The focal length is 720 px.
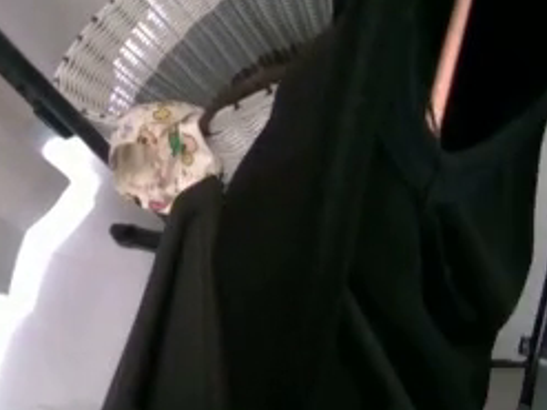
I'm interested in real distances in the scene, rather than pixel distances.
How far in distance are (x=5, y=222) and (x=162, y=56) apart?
515 mm

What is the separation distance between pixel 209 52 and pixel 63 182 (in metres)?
0.515

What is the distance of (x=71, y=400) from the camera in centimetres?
126.1

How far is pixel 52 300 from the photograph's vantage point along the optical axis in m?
1.364

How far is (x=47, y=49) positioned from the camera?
1324mm

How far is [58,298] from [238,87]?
0.535 m

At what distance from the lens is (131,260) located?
136.8 cm

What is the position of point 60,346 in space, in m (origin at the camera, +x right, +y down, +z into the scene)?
(-0.400, 0.268, 1.314)

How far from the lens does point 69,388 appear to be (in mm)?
1274

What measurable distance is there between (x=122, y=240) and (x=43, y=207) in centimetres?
20.5

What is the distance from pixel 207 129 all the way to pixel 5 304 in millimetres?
747

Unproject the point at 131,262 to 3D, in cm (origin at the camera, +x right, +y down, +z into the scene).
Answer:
(-27.4, 11.2, 136.5)

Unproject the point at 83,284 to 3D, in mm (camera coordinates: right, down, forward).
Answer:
(-370, 156, 1365)

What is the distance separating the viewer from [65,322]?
4.377 feet

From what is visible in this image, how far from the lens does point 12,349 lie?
1.332 meters

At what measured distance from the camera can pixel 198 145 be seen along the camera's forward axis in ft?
2.783

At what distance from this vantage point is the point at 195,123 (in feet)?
2.765
